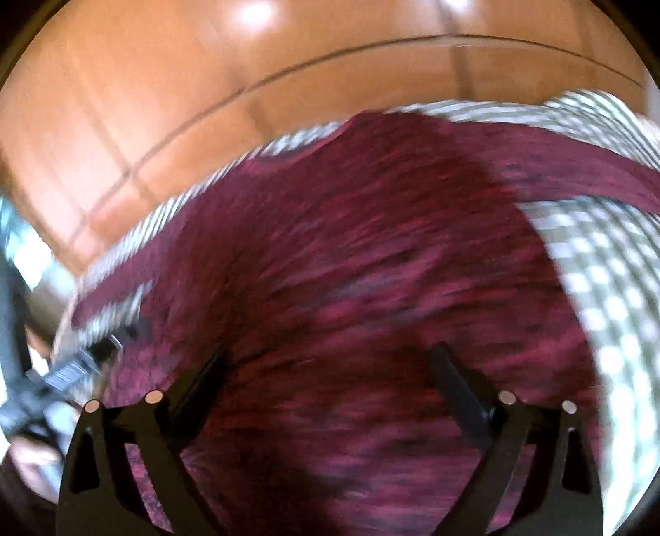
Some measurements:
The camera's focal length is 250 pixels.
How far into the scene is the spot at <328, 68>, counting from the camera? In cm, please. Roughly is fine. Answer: About 32 centimeters
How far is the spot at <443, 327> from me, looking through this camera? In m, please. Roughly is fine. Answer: About 0.12 meters
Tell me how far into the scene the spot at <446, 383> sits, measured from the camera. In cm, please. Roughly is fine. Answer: About 9 centimeters
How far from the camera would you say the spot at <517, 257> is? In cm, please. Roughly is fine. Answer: About 13 centimeters
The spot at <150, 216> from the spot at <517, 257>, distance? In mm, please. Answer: About 715 millimeters
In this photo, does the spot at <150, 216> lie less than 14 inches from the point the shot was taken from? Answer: Nope
